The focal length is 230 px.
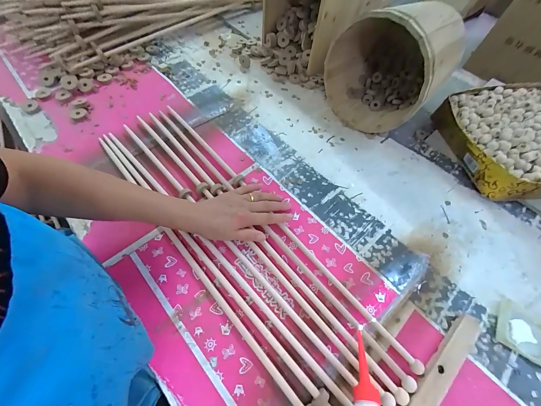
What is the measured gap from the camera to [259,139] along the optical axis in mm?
547

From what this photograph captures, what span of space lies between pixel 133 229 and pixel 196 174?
156 millimetres

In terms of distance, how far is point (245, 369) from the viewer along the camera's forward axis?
0.330m

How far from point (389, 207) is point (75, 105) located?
75.2 cm

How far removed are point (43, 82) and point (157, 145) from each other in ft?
1.291

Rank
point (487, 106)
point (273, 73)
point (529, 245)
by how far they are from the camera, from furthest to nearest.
point (273, 73)
point (487, 106)
point (529, 245)

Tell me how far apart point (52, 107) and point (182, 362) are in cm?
64.6

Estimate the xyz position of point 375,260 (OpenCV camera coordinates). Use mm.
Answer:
(189, 103, 418)

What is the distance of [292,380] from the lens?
324mm

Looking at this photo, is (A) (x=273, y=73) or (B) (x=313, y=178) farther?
(A) (x=273, y=73)

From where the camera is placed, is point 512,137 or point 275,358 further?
point 512,137

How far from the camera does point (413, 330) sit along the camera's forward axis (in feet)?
1.196

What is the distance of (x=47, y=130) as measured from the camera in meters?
0.523

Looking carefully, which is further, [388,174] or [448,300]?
[388,174]

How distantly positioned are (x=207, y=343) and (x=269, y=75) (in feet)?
2.195

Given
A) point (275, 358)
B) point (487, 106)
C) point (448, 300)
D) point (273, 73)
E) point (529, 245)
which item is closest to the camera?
point (275, 358)

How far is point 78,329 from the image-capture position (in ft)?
0.658

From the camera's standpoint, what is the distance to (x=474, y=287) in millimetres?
399

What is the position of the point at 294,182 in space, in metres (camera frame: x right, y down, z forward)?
(0.050, -0.044, 0.491)

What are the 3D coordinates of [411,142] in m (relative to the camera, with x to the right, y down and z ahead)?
(0.343, -0.148, 0.563)

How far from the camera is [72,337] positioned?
0.194 metres

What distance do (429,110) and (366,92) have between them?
0.190 meters

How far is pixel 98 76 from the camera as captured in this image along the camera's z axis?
60.6 centimetres
